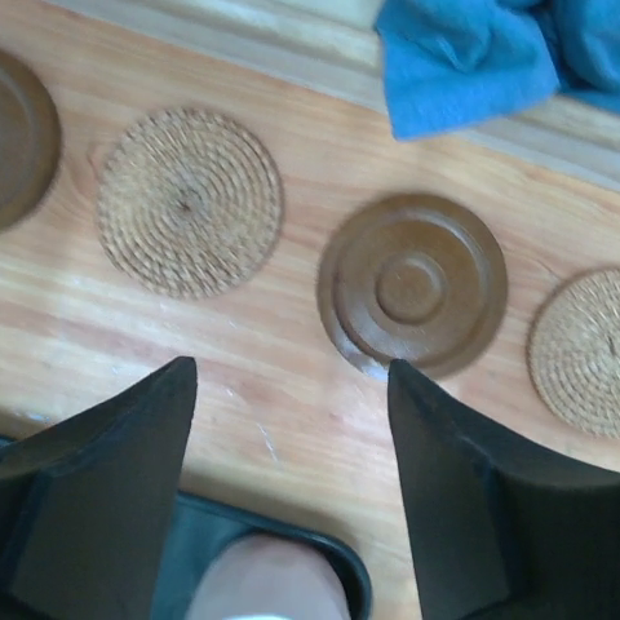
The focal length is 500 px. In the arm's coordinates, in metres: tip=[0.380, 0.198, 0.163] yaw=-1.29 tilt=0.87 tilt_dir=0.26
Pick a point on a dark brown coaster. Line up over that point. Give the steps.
Dark brown coaster: pixel (413, 277)
Spot straight below the gripper: (293, 341)
Offset right in the picture ≈ 0.069 m
Offset up in the picture ≈ 0.037 m
Picture right, in the arm's axes = (cos(yaw), sin(yaw)) = (cos(-1.29), sin(-1.29)) = (0.277, -0.961)
Picture up, in the arm's axes = (-sin(yaw), cos(yaw)) = (0.961, 0.277)
Move = offset right × picture right + offset up × picture up = 0.069 × (0.277, -0.961) + 0.037 × (0.961, 0.277) = (0.055, -0.056) m
Goal = tip + move = (0.380, 0.198) + (0.055, -0.056) = (0.435, 0.142) m
Length of the move = √(0.055² + (-0.056)²) = 0.078 m
Lined up before moving (within 0.02 m)? 0.078 ≥ 0.02, so no
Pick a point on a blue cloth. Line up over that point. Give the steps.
Blue cloth: pixel (465, 61)
Spot straight below the gripper: (293, 341)
Offset right in the picture ≈ 0.077 m
Offset up in the picture ≈ 0.131 m
Picture right, in the arm's axes = (cos(yaw), sin(yaw)) = (cos(-1.29), sin(-1.29)) = (0.277, -0.961)
Picture up, in the arm's axes = (-sin(yaw), cos(yaw)) = (0.961, 0.277)
Move = offset right × picture right + offset up × picture up = 0.077 × (0.277, -0.961) + 0.131 × (0.961, 0.277) = (0.147, -0.038) m
Goal = tip + move = (0.380, 0.198) + (0.147, -0.038) = (0.527, 0.160) m
Length of the move = √(0.147² + (-0.038)²) = 0.152 m
Lined up before moving (within 0.02 m)? 0.152 ≥ 0.02, so no
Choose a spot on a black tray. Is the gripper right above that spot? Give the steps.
Black tray: pixel (207, 526)
Spot straight below the gripper: (293, 341)
Offset right in the picture ≈ -0.050 m
Offset up in the picture ≈ -0.109 m
Picture right, in the arm's axes = (cos(yaw), sin(yaw)) = (cos(-1.29), sin(-1.29)) = (0.277, -0.961)
Picture up, in the arm's axes = (-sin(yaw), cos(yaw)) = (0.961, 0.277)
Move = offset right × picture right + offset up × picture up = -0.050 × (0.277, -0.961) + (-0.109) × (0.961, 0.277) = (-0.119, 0.018) m
Goal = tip + move = (0.380, 0.198) + (-0.119, 0.018) = (0.261, 0.216) m
Length of the move = √((-0.119)² + 0.018²) = 0.120 m
Lined up (within 0.02 m)? 0.120 ≥ 0.02, so no
